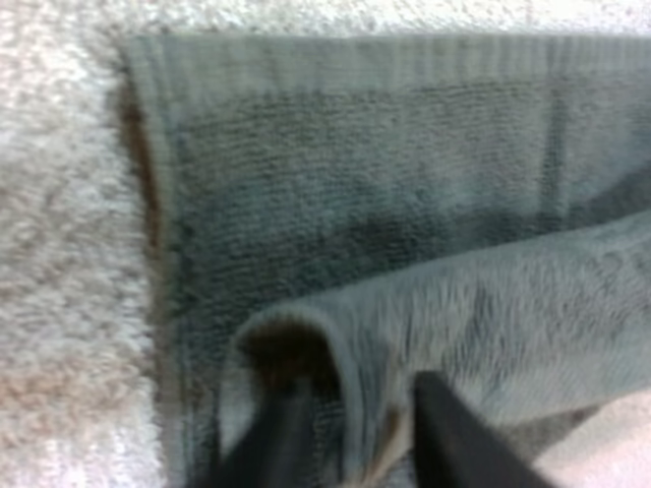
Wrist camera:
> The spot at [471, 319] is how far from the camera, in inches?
5.3 in
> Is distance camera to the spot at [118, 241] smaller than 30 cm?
yes
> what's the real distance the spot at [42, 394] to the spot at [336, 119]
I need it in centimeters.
7.5 cm
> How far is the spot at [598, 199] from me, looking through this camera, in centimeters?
18.4 cm
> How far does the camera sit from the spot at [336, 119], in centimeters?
11.9 cm
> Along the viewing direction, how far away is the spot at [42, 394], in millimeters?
114 mm
